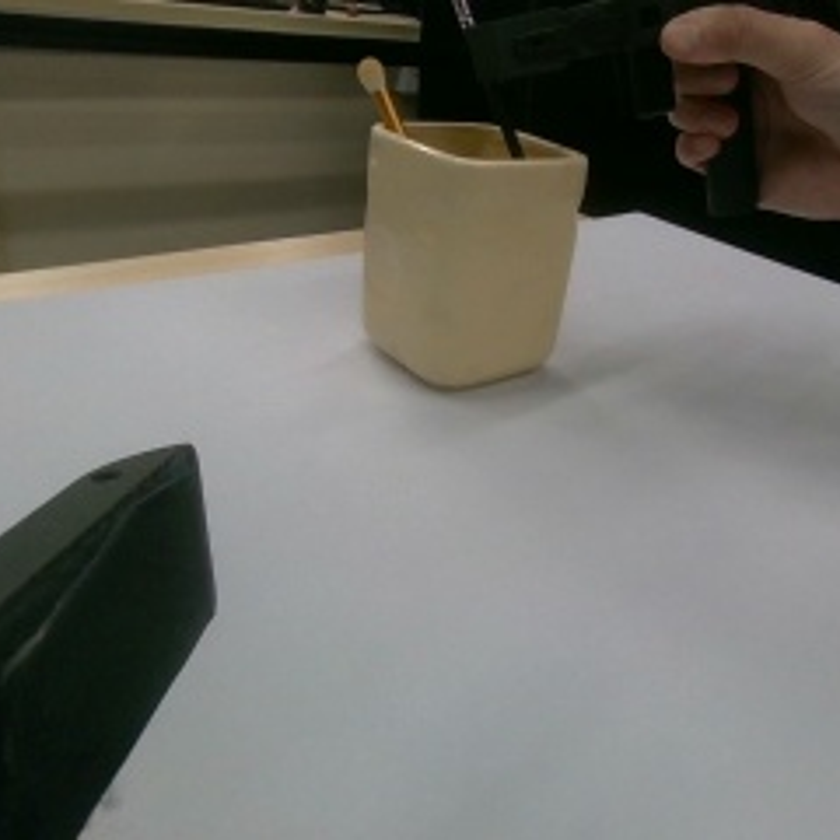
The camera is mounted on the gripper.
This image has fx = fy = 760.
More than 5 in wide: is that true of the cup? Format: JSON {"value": false}
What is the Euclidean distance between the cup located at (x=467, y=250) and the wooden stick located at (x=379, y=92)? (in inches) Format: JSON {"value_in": 3.6}
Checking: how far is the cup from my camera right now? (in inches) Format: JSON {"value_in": 12.9}
